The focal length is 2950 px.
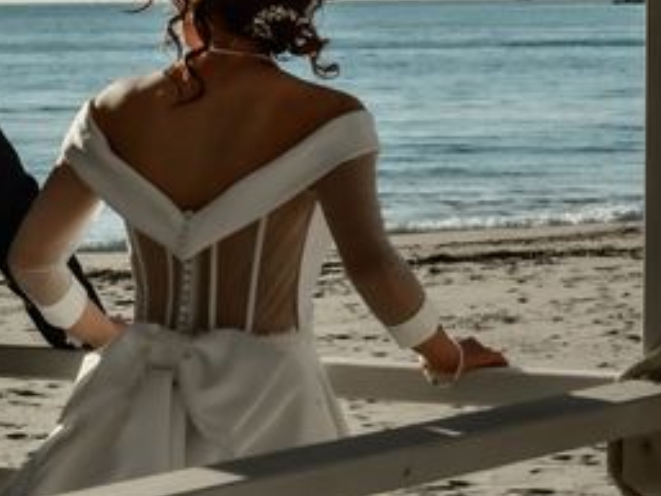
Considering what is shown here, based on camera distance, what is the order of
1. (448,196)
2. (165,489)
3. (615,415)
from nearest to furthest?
(165,489) < (615,415) < (448,196)

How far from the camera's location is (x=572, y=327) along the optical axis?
54.4ft

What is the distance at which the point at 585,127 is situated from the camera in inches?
1628

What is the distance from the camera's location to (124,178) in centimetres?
403

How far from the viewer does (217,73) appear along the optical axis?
402 cm

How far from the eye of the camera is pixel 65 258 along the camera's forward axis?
13.1ft

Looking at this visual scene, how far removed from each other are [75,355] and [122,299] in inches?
559

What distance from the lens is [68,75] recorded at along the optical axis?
159ft

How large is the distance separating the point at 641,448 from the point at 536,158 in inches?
1321

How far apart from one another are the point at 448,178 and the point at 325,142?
31407 mm

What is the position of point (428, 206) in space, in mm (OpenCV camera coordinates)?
(1071, -451, 32284)

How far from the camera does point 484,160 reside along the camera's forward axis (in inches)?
1458

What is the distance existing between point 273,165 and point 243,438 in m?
0.37

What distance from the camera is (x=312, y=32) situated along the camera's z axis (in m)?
4.04

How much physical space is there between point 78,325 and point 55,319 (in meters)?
0.04

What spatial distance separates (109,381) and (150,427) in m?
0.12

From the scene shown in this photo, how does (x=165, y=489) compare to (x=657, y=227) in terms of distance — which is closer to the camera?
(x=165, y=489)

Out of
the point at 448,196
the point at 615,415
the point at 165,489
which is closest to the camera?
the point at 165,489

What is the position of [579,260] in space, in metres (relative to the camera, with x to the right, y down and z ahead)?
(1.78, 0.09, 21.07)

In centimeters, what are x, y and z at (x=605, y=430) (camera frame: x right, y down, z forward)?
(33, 22, 355)

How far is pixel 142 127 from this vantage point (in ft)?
13.3

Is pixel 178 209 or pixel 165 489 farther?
pixel 178 209
